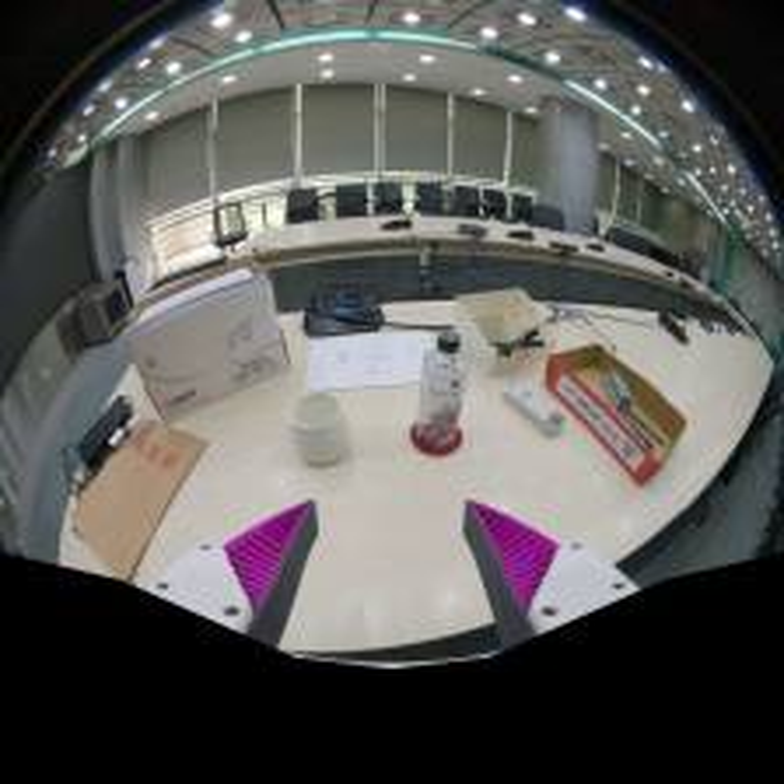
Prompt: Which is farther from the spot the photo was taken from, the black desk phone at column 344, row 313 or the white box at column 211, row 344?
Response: black desk phone

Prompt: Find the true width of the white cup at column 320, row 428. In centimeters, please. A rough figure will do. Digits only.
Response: 8

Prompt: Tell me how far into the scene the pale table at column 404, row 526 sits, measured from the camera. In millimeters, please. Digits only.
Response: 392

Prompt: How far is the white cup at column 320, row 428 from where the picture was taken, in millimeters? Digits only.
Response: 419

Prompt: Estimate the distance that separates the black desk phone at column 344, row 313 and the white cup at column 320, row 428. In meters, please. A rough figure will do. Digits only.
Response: 0.44

